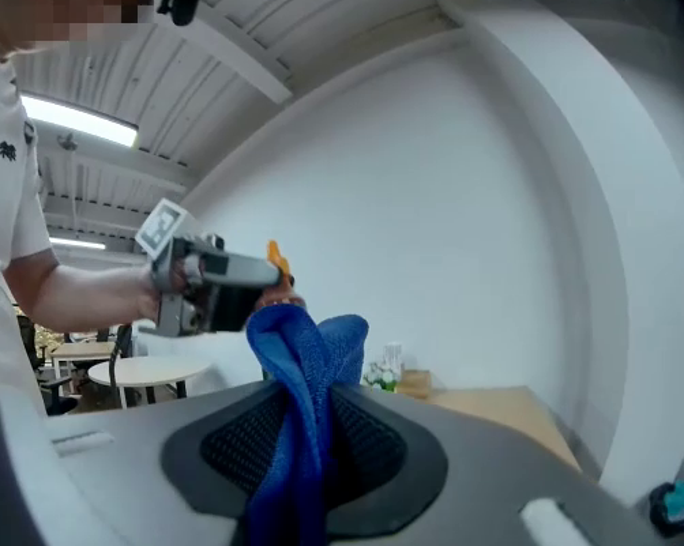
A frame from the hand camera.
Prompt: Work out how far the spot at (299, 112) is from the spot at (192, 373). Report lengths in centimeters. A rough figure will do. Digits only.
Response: 206

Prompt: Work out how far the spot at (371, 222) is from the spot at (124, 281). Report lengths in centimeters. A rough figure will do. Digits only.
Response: 99

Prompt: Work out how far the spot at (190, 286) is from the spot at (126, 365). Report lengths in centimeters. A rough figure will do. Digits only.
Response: 185

